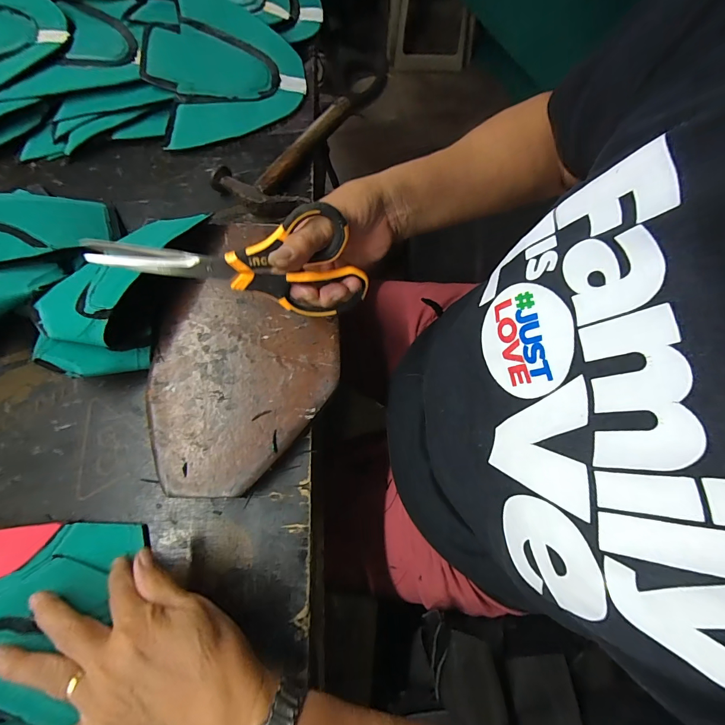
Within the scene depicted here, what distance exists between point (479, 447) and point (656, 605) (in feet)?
0.379

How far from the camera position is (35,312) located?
323 millimetres

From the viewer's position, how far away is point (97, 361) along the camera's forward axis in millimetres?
320

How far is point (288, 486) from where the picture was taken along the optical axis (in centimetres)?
32.2

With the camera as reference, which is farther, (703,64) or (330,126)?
(330,126)

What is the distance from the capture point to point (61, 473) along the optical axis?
1.070ft

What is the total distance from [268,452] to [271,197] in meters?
0.269

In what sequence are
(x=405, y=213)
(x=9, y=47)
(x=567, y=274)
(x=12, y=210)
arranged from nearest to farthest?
(x=567, y=274)
(x=405, y=213)
(x=12, y=210)
(x=9, y=47)

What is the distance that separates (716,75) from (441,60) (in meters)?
1.676

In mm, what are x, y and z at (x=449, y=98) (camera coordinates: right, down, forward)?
(333, -1010, 1387)

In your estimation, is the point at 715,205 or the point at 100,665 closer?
the point at 715,205

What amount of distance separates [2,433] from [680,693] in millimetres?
512

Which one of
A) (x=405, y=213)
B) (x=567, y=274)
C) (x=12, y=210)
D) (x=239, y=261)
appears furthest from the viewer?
(x=12, y=210)

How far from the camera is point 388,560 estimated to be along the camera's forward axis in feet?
1.319

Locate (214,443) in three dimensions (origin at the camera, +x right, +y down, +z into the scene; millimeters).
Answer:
(-129, 70, 315)

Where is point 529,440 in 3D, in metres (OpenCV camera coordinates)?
(0.098, 0.046, 0.212)

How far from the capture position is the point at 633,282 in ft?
0.567

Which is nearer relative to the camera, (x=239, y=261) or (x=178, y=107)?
(x=239, y=261)

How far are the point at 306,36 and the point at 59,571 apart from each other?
0.654m

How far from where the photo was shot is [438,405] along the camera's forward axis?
0.307 m

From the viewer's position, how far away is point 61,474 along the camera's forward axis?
12.85 inches

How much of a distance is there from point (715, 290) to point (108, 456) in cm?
43.3

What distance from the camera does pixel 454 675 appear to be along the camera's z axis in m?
0.336
